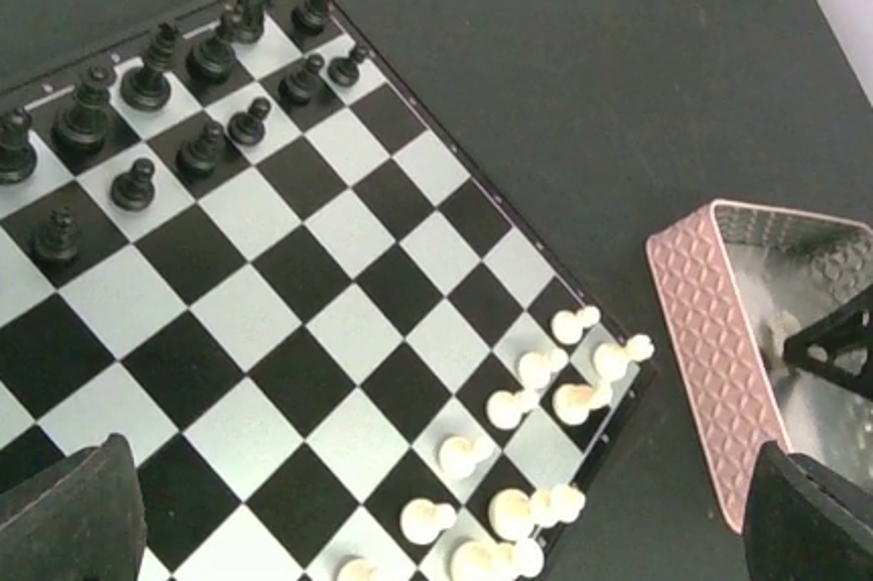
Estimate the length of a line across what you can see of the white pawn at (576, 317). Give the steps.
Actual size ≈ 2.3 cm
Edge pixels: (556, 339), (590, 304)
Size in the image = sqrt((590 - 556)^2 + (339 - 304)^2) = 49 px
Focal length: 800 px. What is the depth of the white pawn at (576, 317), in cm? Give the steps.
Distance from the camera = focal length * actual size / size in the image = 800 * 2.3 / 49 = 37.6 cm
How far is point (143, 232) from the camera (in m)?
0.294
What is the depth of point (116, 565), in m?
0.089
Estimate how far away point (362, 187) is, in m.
0.359
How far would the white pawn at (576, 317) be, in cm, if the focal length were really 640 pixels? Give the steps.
Distance from the camera = focal length * actual size / size in the image = 640 * 2.3 / 49 = 30.0 cm
